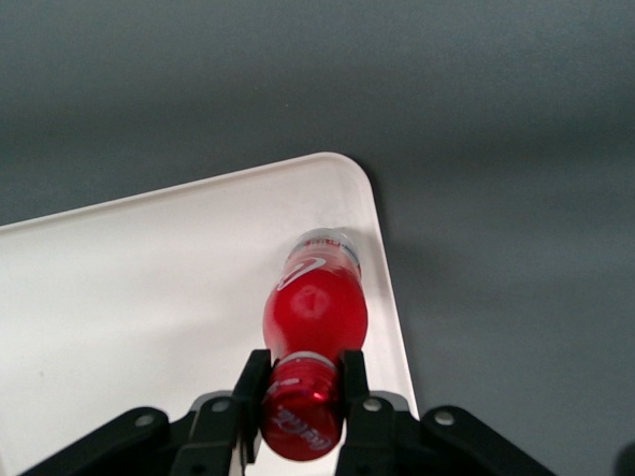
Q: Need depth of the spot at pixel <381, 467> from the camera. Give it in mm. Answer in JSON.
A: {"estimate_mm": 79}
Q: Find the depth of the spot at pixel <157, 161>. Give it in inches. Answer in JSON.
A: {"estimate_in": 12.8}
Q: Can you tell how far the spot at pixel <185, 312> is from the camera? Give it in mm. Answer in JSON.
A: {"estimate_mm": 339}
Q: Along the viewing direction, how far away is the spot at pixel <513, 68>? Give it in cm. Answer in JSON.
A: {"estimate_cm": 29.5}
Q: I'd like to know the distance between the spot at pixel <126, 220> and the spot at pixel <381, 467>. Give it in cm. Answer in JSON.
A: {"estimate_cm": 30.9}
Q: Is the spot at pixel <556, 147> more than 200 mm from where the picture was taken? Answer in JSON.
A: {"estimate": true}
